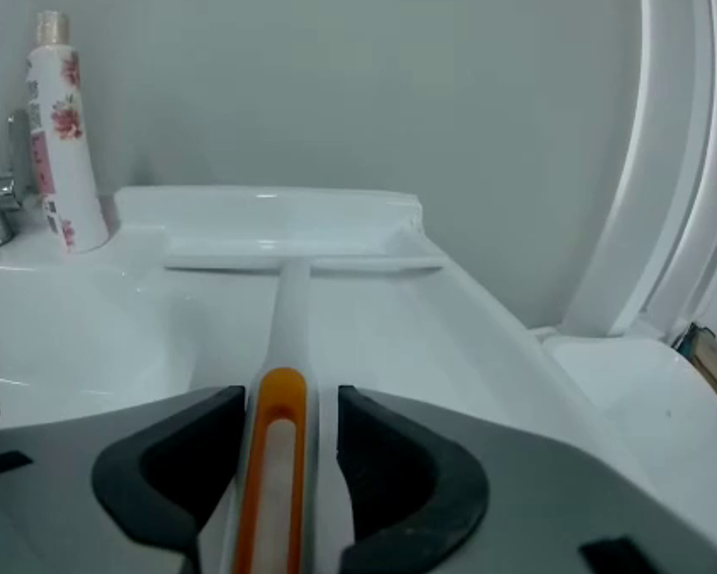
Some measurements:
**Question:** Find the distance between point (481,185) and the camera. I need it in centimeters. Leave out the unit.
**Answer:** 50

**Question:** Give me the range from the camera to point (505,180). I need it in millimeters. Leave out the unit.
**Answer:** 507

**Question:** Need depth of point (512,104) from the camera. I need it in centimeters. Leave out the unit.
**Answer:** 42

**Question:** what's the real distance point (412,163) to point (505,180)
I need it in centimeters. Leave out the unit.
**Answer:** 22

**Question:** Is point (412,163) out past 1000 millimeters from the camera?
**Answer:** Nope.

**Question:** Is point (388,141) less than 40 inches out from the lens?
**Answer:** Yep.

